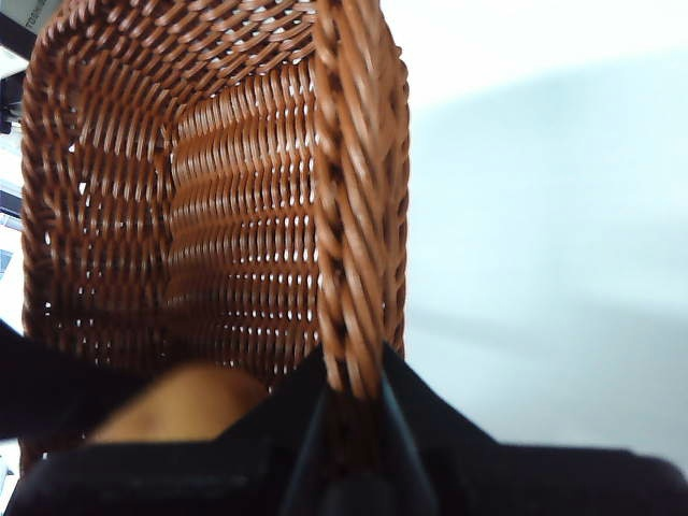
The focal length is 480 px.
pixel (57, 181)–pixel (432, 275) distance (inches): 9
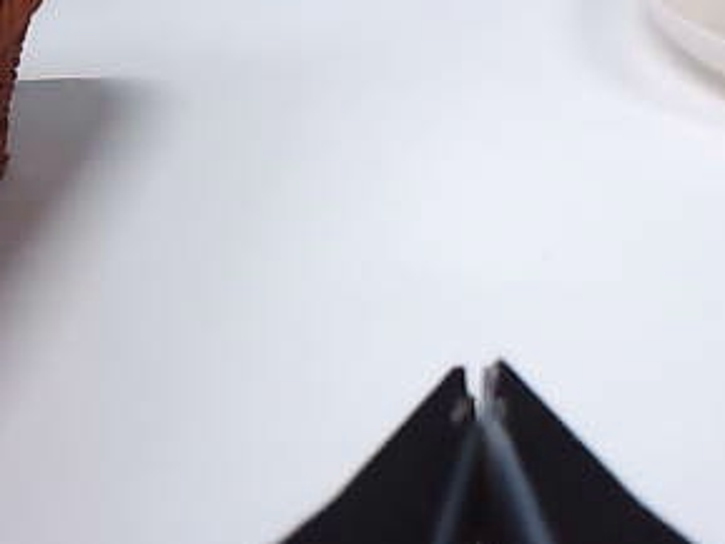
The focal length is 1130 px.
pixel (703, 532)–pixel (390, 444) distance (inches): 6
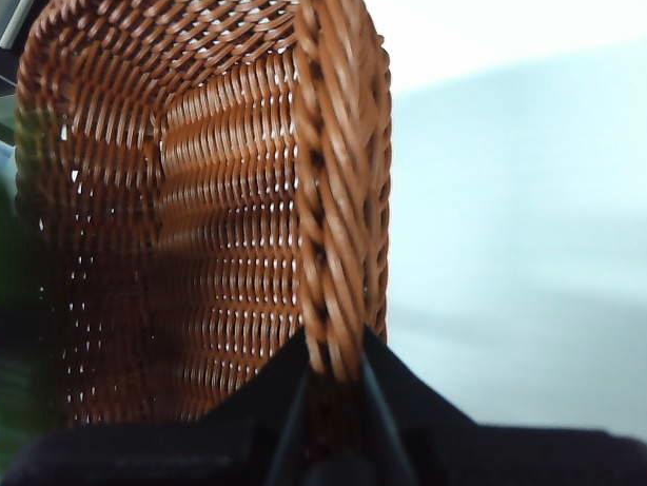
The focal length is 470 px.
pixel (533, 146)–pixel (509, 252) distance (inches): 3
